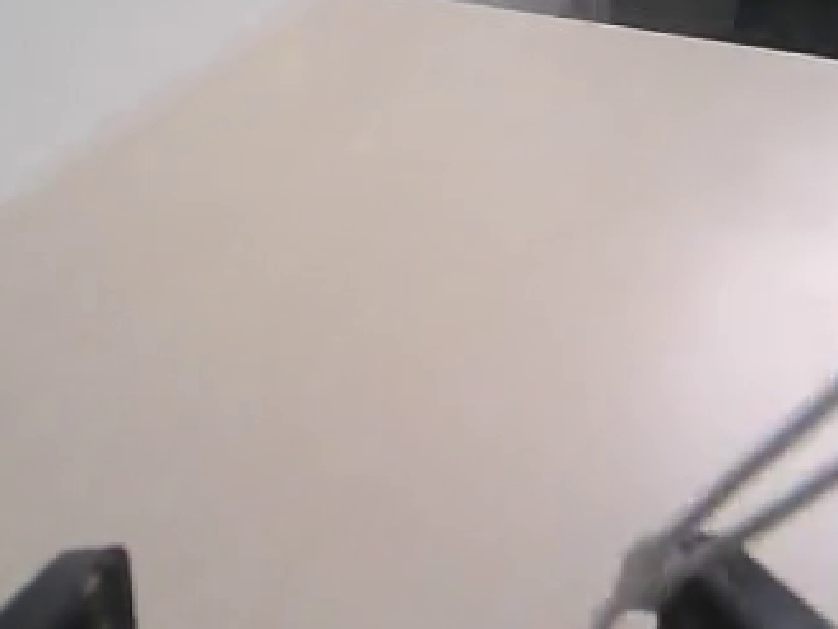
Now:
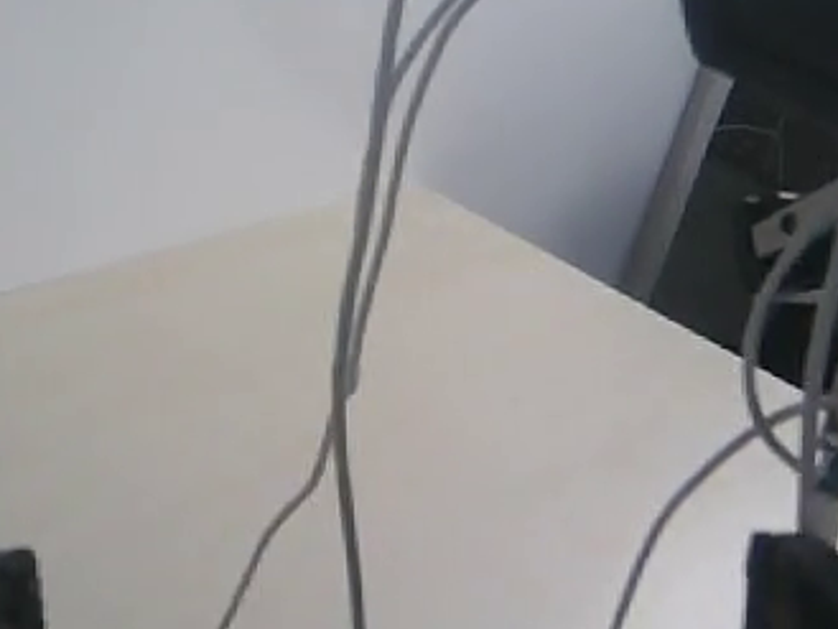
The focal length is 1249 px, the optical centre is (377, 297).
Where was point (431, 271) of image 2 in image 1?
[374, 66]
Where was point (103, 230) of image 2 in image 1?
[21, 140]
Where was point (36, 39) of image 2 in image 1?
out of view
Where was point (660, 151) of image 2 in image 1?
out of view
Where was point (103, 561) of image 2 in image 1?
[135, 476]
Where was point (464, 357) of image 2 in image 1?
[435, 143]
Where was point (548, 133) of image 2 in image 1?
out of view
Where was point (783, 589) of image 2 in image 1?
on the gripper
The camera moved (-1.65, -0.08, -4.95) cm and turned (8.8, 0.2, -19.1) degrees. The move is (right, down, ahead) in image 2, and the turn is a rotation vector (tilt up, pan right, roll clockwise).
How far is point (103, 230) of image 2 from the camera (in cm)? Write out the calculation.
Match in image 1: (21, 140)
Lens distortion: small
With the camera's turn undone = (21, 140) rotated by (-8.8, -0.2, 19.1) degrees = (60, 222)
Parallax in x = 60 - 103 = -43 px
Pixels from centre = 60 - 377 = -317 px
Depth = (focal length × move right - pixels from centre × move ahead) / parallax = (1249 × (-1.65) - (-317) × (-4.95)) / (-43) = (-2060.85 - 1569.15) / (-43) = -3630 / (-43) = 84.4 cm
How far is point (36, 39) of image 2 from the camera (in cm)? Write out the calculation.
Match in image 1: out of view, so can't triangulate
Depth ≈ 74.0 cm
